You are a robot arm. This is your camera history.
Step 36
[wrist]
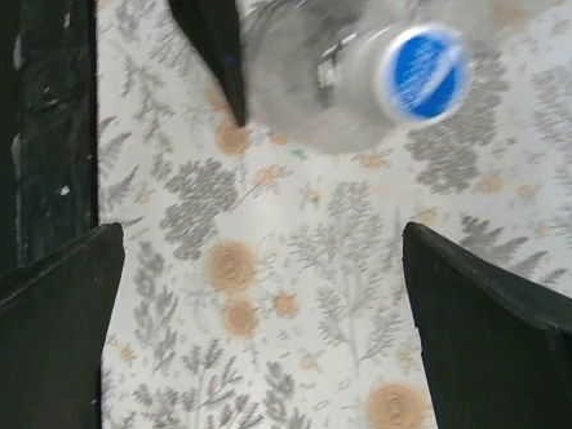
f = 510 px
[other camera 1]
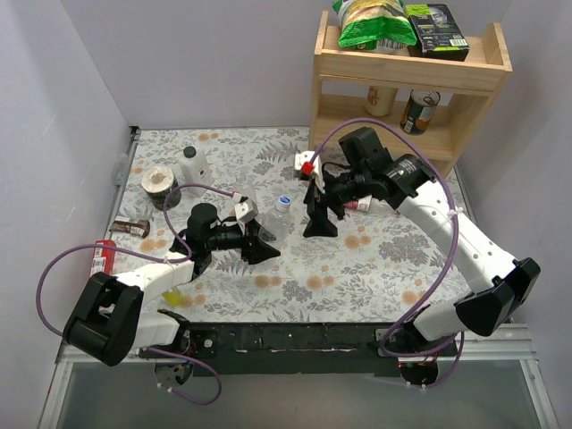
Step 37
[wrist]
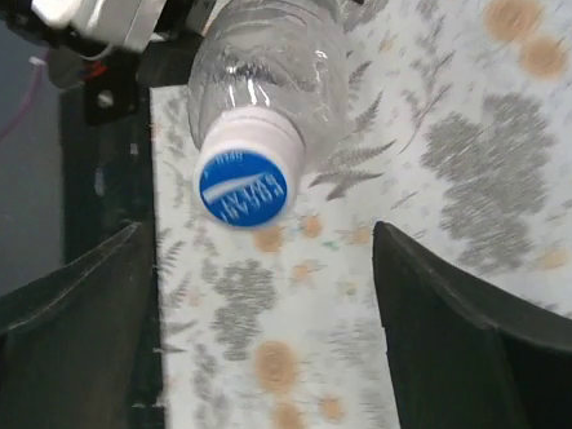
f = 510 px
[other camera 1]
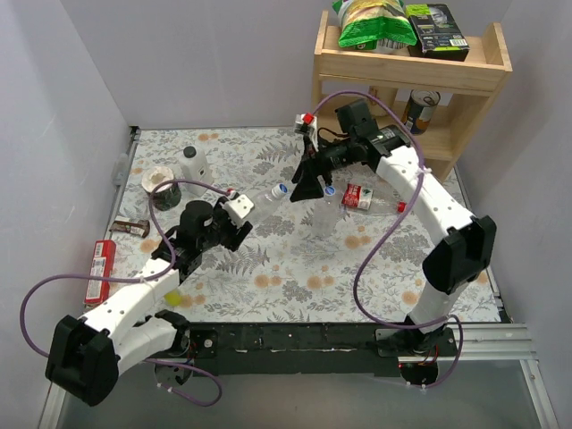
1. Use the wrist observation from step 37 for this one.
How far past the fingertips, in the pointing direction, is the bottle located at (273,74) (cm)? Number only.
4.8
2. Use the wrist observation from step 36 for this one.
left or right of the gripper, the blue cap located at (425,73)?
right
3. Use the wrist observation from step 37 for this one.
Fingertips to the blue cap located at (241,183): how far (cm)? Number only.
2.0
